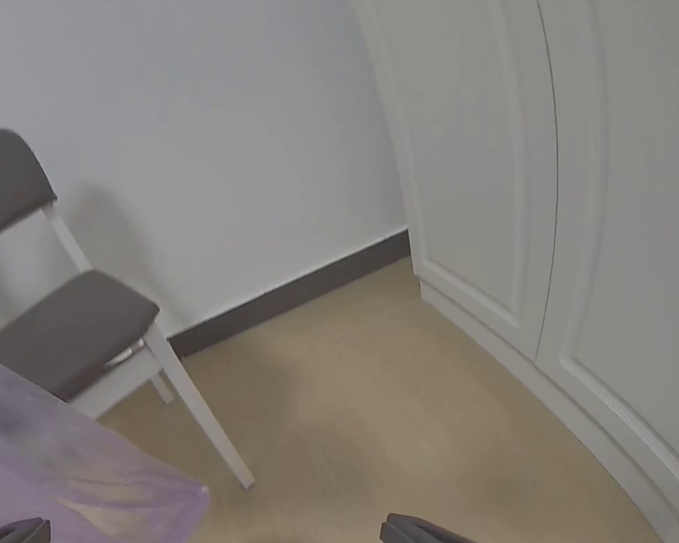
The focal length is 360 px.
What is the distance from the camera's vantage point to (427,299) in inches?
37.99

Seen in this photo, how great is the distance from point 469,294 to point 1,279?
1.110 m

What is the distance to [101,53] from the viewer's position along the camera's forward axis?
2.056 ft

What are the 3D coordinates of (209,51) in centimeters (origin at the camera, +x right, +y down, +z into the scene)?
(-25.4, -51.3, 73.8)

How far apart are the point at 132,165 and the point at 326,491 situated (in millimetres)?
815

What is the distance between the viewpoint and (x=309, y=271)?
105.8cm

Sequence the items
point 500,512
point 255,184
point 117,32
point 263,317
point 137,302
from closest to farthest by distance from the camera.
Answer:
point 137,302
point 500,512
point 117,32
point 255,184
point 263,317

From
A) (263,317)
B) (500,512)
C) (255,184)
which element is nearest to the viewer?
(500,512)

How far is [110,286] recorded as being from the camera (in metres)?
0.471

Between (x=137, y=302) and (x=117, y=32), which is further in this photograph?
(x=117, y=32)

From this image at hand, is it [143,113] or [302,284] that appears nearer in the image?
[143,113]

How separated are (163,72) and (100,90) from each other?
14.6 centimetres

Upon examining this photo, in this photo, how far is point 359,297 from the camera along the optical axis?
106.4cm

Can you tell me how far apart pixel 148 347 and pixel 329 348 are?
55.5 cm

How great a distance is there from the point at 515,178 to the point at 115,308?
0.589 meters

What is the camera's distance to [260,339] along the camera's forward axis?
3.226 feet

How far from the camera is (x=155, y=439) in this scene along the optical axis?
0.711m

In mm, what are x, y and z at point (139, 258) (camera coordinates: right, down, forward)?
(-497, -50, 819)

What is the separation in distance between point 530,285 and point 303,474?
51.0cm

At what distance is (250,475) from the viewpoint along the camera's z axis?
1.913 ft

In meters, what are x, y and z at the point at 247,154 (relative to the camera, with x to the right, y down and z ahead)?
(-0.210, -0.293, 0.861)

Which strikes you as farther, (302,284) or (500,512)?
(302,284)

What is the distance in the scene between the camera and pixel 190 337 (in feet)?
3.123
